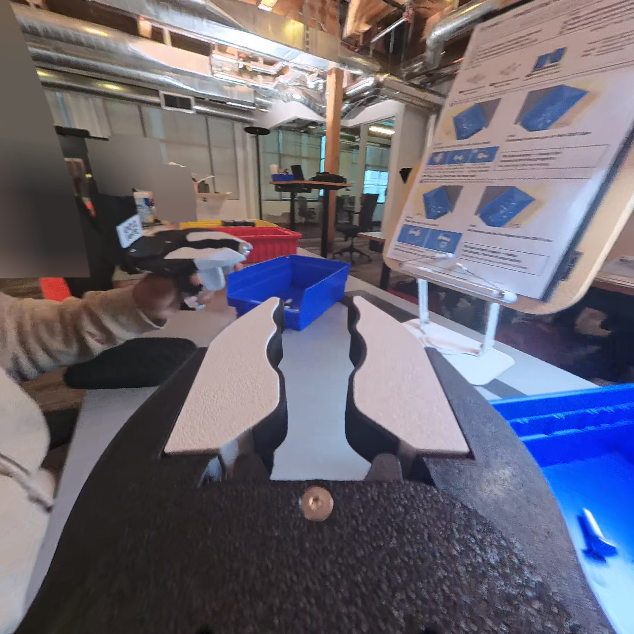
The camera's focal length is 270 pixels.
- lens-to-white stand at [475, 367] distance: 49.5 cm
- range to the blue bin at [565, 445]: 30.6 cm
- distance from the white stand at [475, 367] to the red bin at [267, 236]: 80.8 cm
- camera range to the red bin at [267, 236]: 100.7 cm
